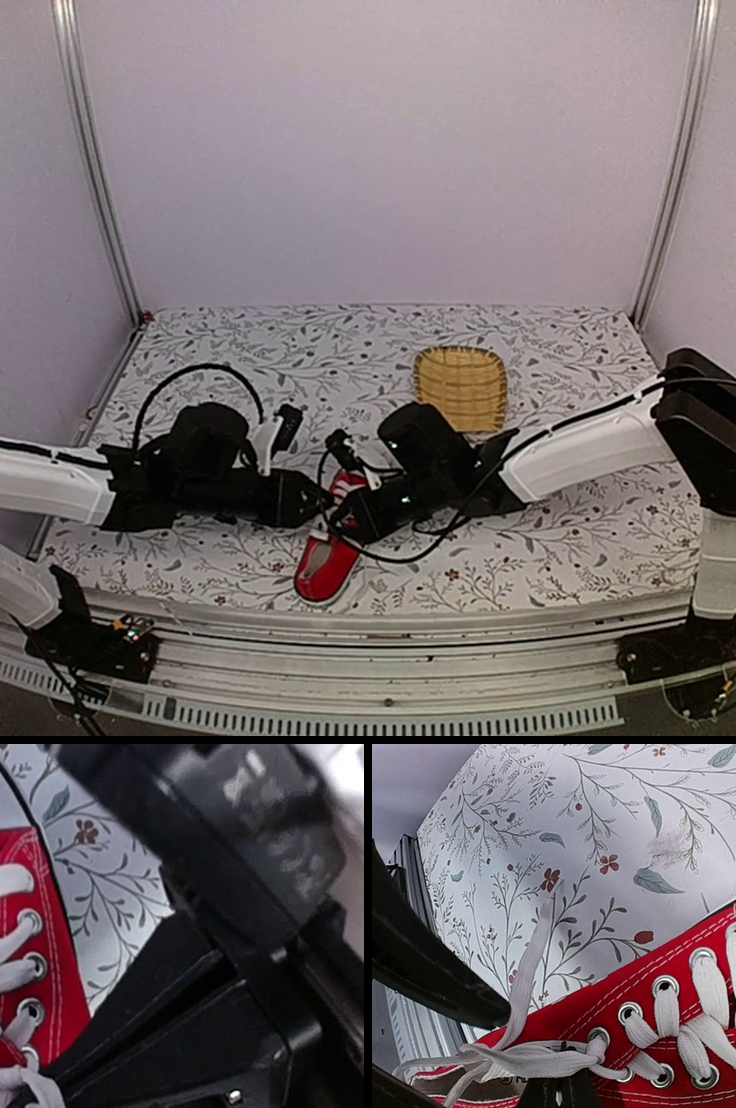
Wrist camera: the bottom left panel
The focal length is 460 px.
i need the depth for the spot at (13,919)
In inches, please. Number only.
5.8

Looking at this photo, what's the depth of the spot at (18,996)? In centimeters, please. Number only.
14.3

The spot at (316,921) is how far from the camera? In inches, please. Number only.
4.5

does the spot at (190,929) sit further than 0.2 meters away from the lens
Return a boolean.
False

